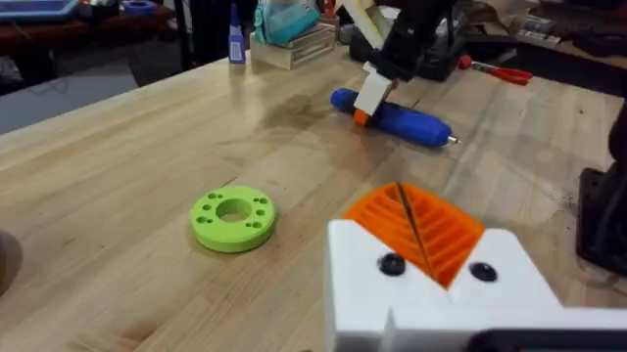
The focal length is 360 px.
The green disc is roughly 3 inches across.
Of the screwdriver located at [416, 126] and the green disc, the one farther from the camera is the screwdriver.
